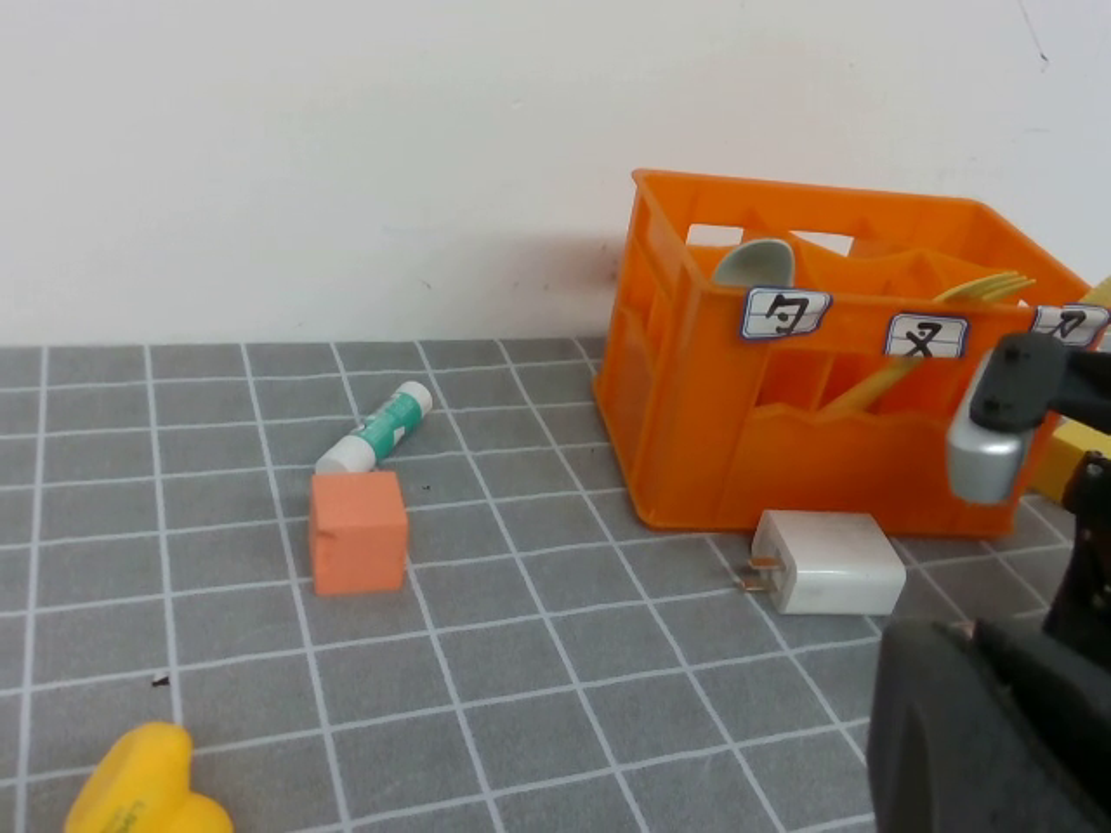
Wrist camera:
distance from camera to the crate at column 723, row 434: 48.4 centimetres
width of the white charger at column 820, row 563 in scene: 6.5 centimetres
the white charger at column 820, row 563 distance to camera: 46.3 centimetres
